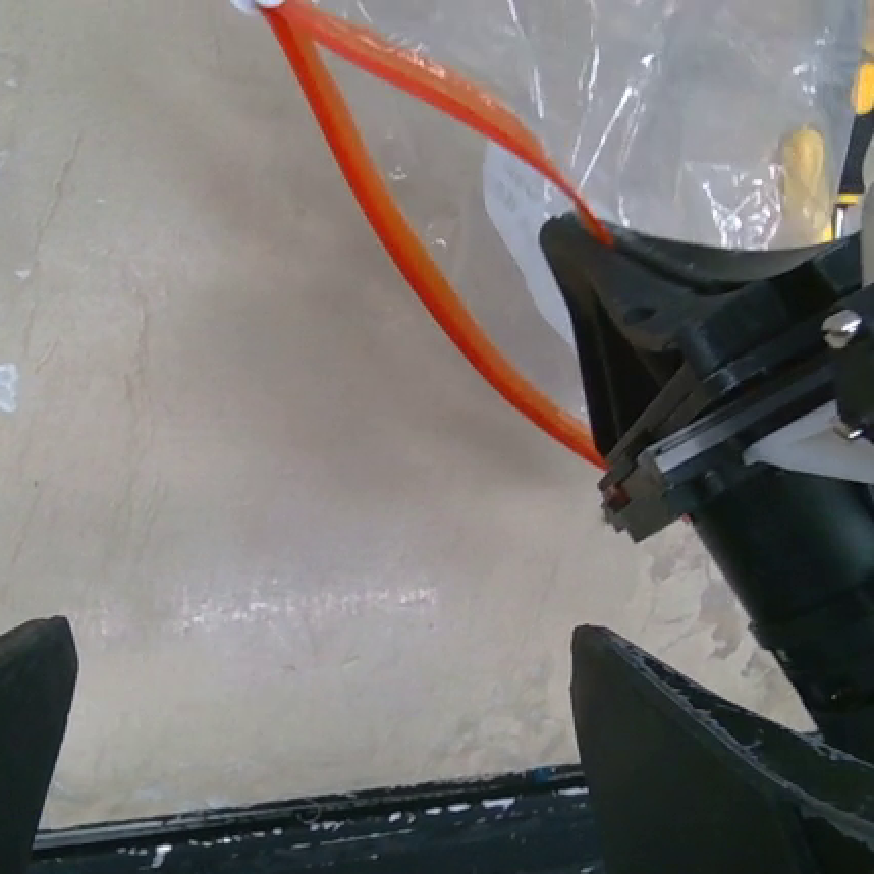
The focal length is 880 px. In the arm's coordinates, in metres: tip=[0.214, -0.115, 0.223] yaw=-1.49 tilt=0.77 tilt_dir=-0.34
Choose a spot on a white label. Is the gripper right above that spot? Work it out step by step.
White label: at (516, 192)
Where the gripper would land: (136, 477)
Offset right in the image: about 0.160 m
Offset up in the image: about 0.118 m
Image right, in the arm's axes = (cos(yaw), sin(yaw)) = (cos(-1.49), sin(-1.49)) = (0.081, -0.997)
Image up, in the arm's axes = (-sin(yaw), cos(yaw)) = (0.997, 0.081)
Move = offset right * image right + offset up * image up = 0.160 * (0.081, -0.997) + 0.118 * (0.997, 0.081) = (0.131, -0.150) m
Target = tip + move = (0.214, -0.115) + (0.131, -0.150) = (0.345, -0.265) m
Distance to move = sqrt(0.131^2 + (-0.150)^2) = 0.199 m
Lined up (within 0.02 m)? 0.199 >= 0.02, so no
